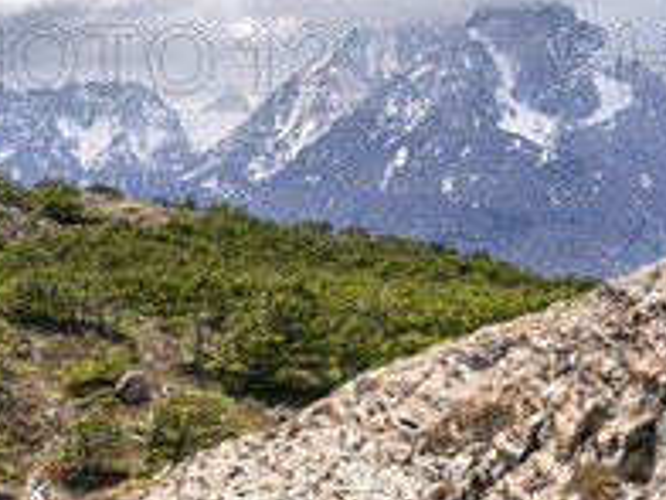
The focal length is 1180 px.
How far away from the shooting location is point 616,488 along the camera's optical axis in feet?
96.2

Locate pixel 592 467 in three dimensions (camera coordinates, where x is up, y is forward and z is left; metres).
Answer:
(-5.50, 30.27, -6.45)

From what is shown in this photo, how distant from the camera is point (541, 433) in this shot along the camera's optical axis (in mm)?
33030

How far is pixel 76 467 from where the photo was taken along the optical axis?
66666 mm

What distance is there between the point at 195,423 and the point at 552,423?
106ft

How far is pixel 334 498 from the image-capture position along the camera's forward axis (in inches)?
1386

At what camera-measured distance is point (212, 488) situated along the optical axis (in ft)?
133

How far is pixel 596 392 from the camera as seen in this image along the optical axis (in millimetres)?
32712

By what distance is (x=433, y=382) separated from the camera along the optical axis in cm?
3961

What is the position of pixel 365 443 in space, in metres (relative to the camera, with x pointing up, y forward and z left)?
(-6.32, 38.37, -0.99)

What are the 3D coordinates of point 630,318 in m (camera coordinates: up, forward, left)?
(-2.01, 35.02, -8.44)

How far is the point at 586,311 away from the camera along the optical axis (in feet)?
124

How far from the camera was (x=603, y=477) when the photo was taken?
97.6 ft
